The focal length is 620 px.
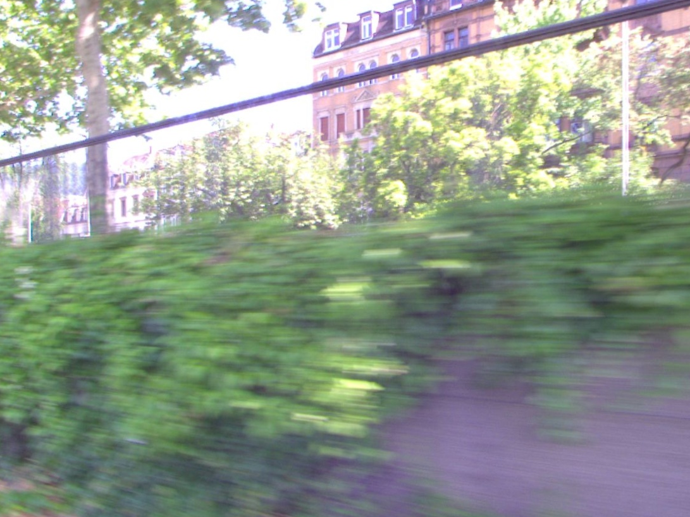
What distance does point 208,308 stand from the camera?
3.34 metres

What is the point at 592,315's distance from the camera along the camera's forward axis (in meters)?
2.65

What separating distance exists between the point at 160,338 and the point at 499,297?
2162 mm

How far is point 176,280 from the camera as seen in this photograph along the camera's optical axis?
3.78 meters

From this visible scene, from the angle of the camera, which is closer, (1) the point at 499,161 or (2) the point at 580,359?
(2) the point at 580,359

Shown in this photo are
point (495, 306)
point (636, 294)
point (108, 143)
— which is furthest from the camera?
point (108, 143)

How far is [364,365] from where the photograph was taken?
3.05 m

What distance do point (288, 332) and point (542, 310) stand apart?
1.27 m

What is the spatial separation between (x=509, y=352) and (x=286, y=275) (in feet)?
4.11

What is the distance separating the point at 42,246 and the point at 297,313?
343 cm

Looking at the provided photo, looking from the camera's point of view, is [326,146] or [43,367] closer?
[326,146]

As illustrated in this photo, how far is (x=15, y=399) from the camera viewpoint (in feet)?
14.4

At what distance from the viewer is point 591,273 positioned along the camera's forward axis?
2.59m

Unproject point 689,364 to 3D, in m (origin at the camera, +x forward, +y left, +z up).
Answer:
(2.28, -1.33, -0.39)

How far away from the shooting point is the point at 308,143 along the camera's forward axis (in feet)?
12.8

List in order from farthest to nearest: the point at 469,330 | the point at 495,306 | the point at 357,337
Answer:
the point at 469,330, the point at 357,337, the point at 495,306

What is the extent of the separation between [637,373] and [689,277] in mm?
500

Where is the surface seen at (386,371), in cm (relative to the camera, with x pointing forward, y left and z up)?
(271, -18, -48)

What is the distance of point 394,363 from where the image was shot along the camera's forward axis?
9.85ft

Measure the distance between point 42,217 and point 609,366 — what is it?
16.2 feet

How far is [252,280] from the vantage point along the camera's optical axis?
11.0 ft

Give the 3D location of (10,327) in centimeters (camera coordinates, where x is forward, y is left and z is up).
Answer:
(448, 231, -47)

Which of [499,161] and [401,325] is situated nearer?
[401,325]
